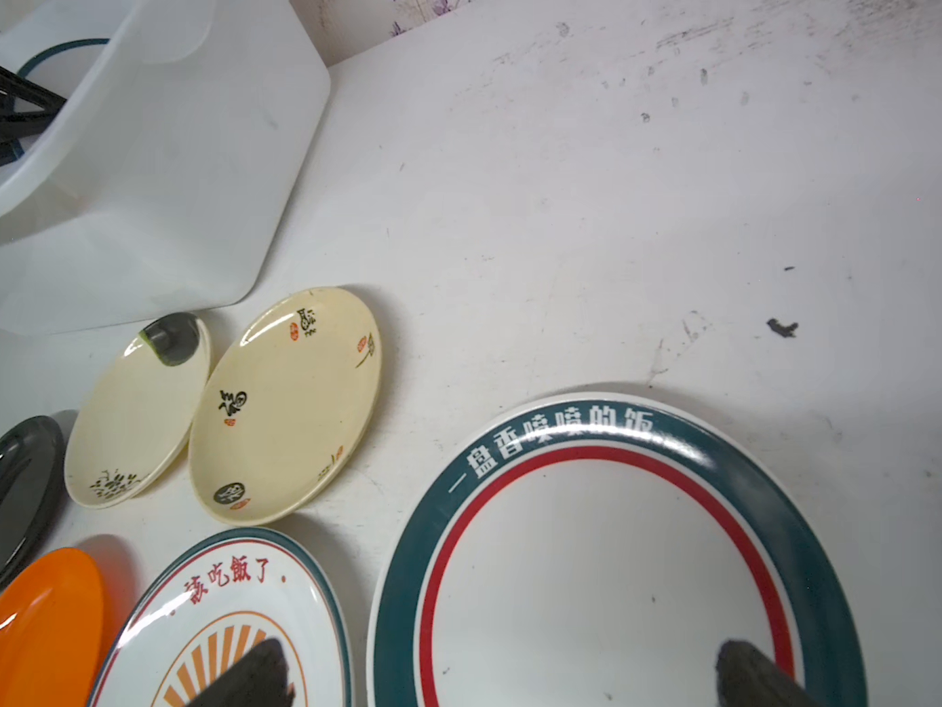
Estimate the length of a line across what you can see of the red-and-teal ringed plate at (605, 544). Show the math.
True span ≈ 17.7 cm
Edges: (373, 603), (845, 602)
Span in the image = √((845 − 373)² + (603 − 602)²) = 472 px
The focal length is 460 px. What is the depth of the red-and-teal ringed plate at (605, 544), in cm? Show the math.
Distance = focal length × true span ÷ span in the image = 460 × 17.7 ÷ 472 = 17.2 cm
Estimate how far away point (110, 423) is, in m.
0.373
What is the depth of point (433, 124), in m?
0.368
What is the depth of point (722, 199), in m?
0.237
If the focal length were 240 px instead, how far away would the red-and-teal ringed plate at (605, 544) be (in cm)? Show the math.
Distance = focal length × true span ÷ span in the image = 240 × 17.7 ÷ 472 = 9.0 cm
